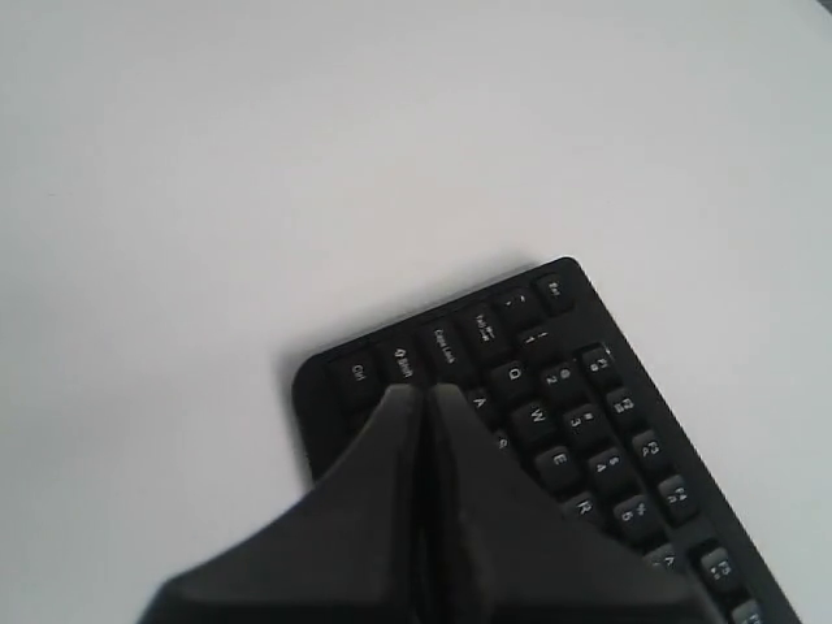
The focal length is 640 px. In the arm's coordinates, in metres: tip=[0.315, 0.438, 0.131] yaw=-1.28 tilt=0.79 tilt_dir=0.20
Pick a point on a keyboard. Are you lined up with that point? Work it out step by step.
Keyboard: pixel (585, 430)
Going straight down, the gripper lands at: (375, 525)
Offset right in the picture ~ 0.082 m
Offset up in the picture ~ 0.036 m
Picture right, in the arm's axes = (cos(yaw), sin(yaw)) = (cos(-1.28), sin(-1.28)) = (0.287, -0.958)
Picture up, in the arm's axes = (-sin(yaw), cos(yaw)) = (0.958, 0.287)
Move = offset right * picture right + offset up * picture up = 0.082 * (0.287, -0.958) + 0.036 * (0.958, 0.287) = (0.058, -0.068) m
Target = tip + move = (0.315, 0.438) + (0.058, -0.068) = (0.373, 0.370) m
Distance to move = sqrt(0.058**2 + (-0.068)**2) = 0.089 m
Lined up (within 0.02 m)? 0.089 >= 0.02, so no
